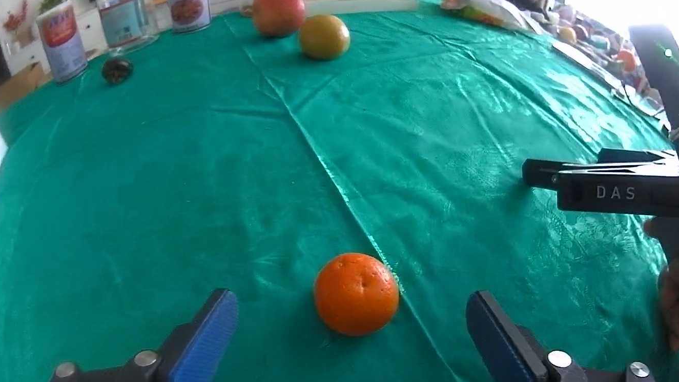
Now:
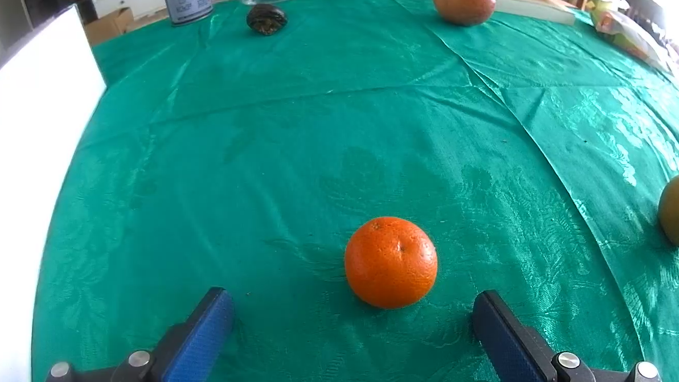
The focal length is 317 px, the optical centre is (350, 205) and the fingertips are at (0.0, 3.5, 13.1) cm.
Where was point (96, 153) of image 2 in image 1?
[0, 199]
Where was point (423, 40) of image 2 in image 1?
[234, 60]
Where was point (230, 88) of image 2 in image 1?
[84, 133]
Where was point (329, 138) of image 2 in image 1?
[133, 157]
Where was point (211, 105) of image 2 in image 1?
[69, 149]
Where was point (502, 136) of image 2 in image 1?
[267, 124]
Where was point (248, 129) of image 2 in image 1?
[88, 162]
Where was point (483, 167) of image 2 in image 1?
[237, 153]
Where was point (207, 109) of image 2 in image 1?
[67, 153]
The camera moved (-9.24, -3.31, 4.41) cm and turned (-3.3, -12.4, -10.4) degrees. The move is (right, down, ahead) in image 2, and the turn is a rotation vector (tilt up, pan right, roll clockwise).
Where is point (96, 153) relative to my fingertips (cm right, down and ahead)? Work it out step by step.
In image 1: (0, 199)
Lens distortion: too large to triangulate
Estimated depth ≈ 17.1 cm
Right of the camera ≈ -18.3 cm
Down from the camera ≈ -3.7 cm
From the fingertips = (right, down, depth) - fingertips = (-18.3, -3.7, 17.1) - (0.0, 3.5, 13.1) = (-18.3, -7.2, 4.0) cm
Between the fingers? no
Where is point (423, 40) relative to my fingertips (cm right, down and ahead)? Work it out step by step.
In image 1: (234, 60)
Lens distortion: too large to triangulate
Estimated depth ≈ 25.3 cm
Right of the camera ≈ 6.6 cm
Down from the camera ≈ -14.9 cm
From the fingertips = (right, down, depth) - fingertips = (6.6, -14.9, 25.3) - (0.0, 3.5, 13.1) = (6.6, -18.4, 12.2) cm
Between the fingers? no
